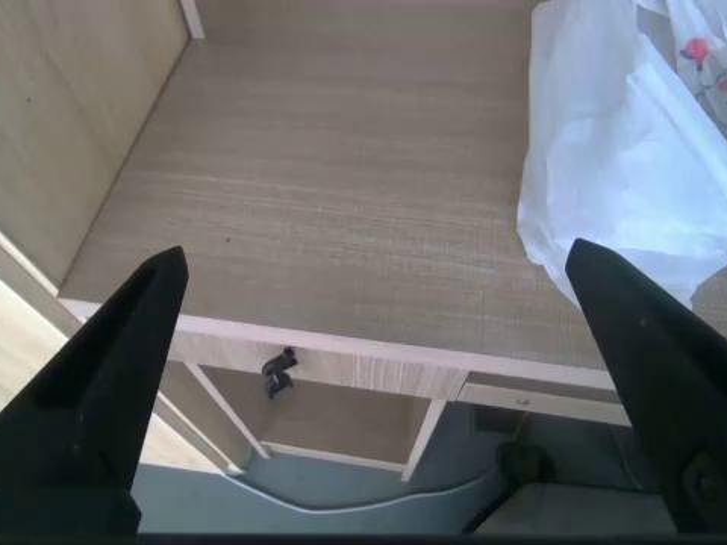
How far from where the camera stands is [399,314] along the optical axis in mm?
358

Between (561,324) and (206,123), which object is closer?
(561,324)

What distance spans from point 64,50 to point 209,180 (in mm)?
142

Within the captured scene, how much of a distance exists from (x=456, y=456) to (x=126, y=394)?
990 mm

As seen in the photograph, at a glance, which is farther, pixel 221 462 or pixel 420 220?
pixel 221 462

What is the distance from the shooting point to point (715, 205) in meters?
0.263

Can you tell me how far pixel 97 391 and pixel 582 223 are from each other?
0.285 meters

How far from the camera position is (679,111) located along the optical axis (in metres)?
0.271

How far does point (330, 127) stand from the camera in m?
0.459

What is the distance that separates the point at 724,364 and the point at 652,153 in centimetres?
22.6

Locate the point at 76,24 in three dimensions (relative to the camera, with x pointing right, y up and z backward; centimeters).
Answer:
(-21.5, 18.6, -35.0)

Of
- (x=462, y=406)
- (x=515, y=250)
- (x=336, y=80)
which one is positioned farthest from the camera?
(x=462, y=406)

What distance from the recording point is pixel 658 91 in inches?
10.92

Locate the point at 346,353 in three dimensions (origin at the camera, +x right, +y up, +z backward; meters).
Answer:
(-0.014, -0.061, -0.366)

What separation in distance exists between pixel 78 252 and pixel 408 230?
26.8 cm

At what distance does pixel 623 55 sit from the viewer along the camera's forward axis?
30.3 centimetres

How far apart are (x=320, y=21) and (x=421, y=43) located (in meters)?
0.118

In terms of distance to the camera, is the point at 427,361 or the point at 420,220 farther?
the point at 420,220

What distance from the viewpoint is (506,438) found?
1.008 m

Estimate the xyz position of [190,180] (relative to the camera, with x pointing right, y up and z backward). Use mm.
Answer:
(-153, 80, -420)

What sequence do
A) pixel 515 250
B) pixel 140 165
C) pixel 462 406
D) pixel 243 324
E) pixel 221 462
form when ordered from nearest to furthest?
pixel 243 324
pixel 515 250
pixel 140 165
pixel 221 462
pixel 462 406

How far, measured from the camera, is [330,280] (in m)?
0.371

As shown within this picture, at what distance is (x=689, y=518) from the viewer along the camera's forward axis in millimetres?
86
